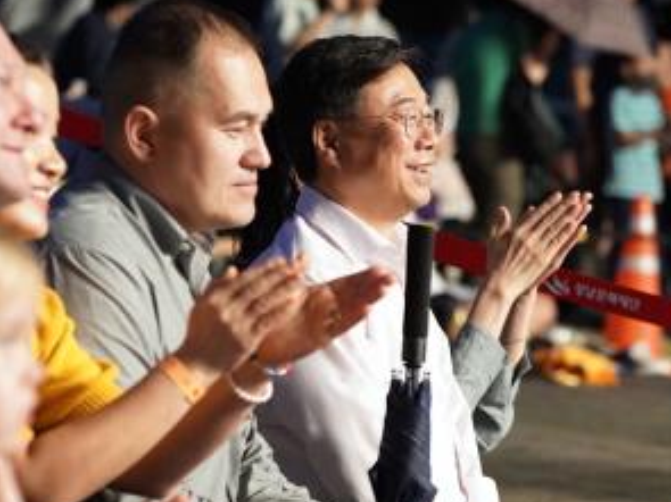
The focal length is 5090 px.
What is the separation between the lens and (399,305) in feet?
28.8

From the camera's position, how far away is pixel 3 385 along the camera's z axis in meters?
5.23

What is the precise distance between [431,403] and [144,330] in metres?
0.78

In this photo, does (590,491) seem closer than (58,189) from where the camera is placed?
No

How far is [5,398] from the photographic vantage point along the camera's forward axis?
5234 mm

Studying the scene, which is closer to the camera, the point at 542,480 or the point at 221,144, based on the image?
the point at 221,144

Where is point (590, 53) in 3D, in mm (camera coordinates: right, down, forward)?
(1248, -970, 24941)

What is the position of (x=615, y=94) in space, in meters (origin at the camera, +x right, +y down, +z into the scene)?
(1.33, -0.74, 24.11)

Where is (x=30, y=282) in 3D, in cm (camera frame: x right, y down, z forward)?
(-32, 3, 536)

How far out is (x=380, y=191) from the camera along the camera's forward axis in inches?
356

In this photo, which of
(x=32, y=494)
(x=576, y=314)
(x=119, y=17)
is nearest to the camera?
(x=32, y=494)

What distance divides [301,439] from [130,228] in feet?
3.05

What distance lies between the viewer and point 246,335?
259 inches

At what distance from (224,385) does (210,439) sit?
0.13 m

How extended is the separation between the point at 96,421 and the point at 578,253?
54.5 feet

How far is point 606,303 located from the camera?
36.8 ft

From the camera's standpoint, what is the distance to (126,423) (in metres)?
6.55

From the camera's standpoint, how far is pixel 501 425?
9716 millimetres

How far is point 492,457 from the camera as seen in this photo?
48.3 ft

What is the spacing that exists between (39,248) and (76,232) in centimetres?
13

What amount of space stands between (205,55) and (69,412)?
1.30 metres

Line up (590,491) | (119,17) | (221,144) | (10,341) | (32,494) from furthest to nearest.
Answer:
(119,17) → (590,491) → (221,144) → (32,494) → (10,341)

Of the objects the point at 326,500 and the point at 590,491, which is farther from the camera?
the point at 590,491
